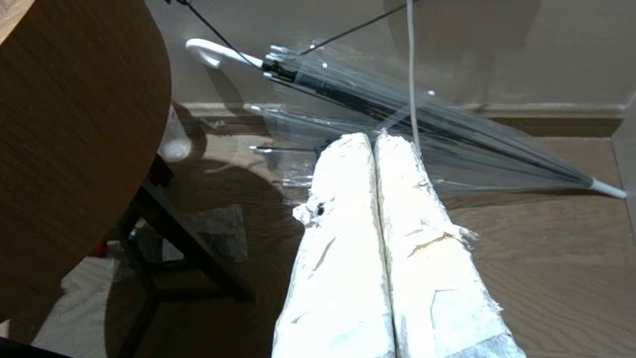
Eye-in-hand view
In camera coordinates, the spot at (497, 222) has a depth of 76 cm.
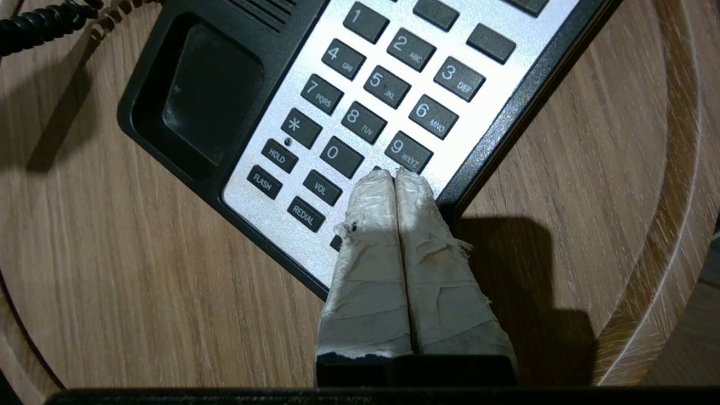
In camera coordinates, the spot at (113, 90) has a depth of 20 cm.
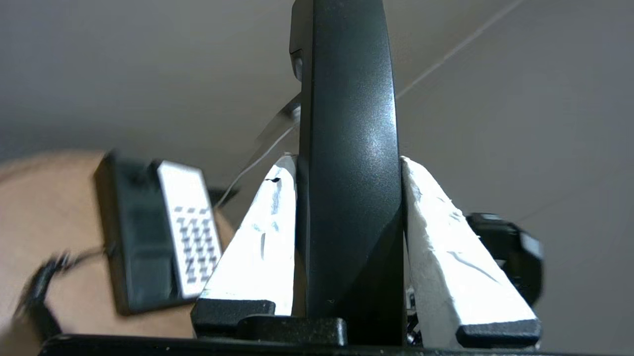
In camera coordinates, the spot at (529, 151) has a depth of 77 cm.
